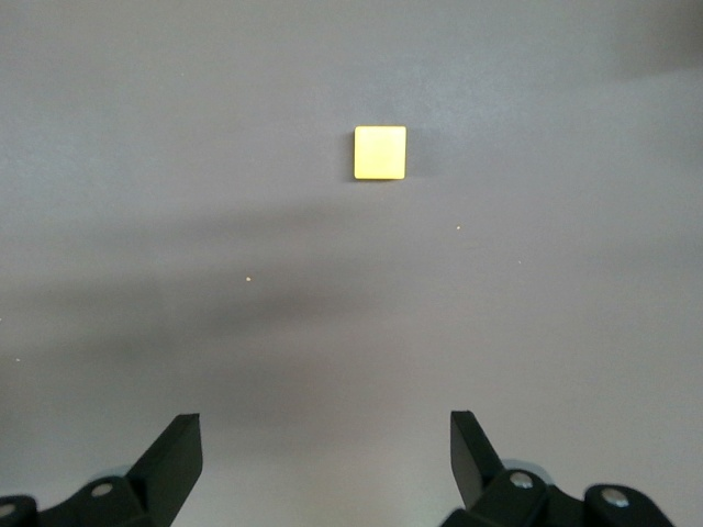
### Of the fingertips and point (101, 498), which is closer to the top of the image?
The fingertips are nearer the top of the image than point (101, 498).

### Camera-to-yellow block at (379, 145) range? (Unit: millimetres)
The distance from the camera to the yellow block at (379, 145) is 408 millimeters.

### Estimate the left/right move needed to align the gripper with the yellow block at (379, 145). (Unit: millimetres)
Lining my fingers up with the yellow block at (379, 145) takes a sideways move of 37 millimeters right.

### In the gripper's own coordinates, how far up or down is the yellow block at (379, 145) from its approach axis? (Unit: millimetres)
The up/down move of the end effector in its own frame that lines it up with the yellow block at (379, 145) is 145 millimeters up.

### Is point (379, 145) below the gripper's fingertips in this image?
No.

